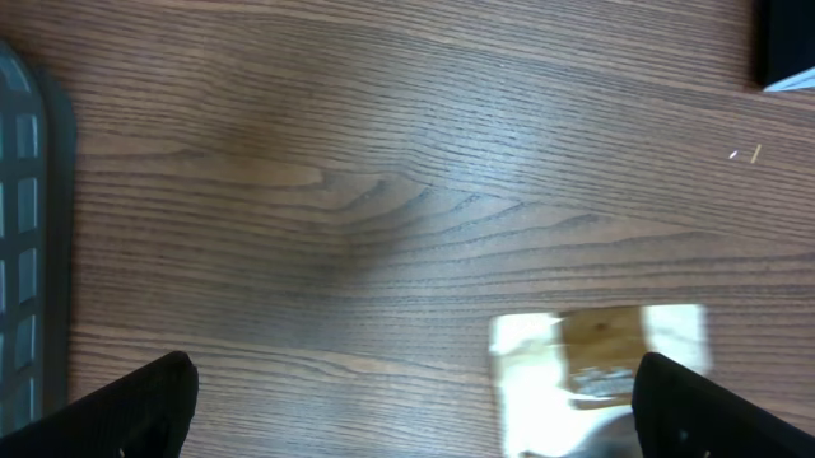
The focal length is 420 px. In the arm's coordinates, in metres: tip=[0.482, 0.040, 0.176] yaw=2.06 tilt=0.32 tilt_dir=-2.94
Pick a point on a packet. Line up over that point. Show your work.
Packet: at (567, 354)
Where the gripper would land: (382, 240)
Gap right in the picture ~ 0.132 m
Gap up in the picture ~ -0.085 m
Picture right, in the arm's axes = (cos(yaw), sin(yaw)) = (cos(2.06), sin(2.06)) = (-0.470, 0.883)
Picture up, in the arm's axes = (-sin(yaw), cos(yaw)) = (-0.883, -0.470)
Move = gap right * picture right + gap up * picture up = 0.132 * (-0.470, 0.883) + (-0.085) * (-0.883, -0.470) = (0.013, 0.157) m
Target = tip + move = (0.482, 0.040) + (0.013, 0.157) = (0.495, 0.197) m
Distance to move = sqrt(0.013**2 + 0.157**2) = 0.158 m
Lined up before moving (within 0.02 m)? 0.158 >= 0.02, so no
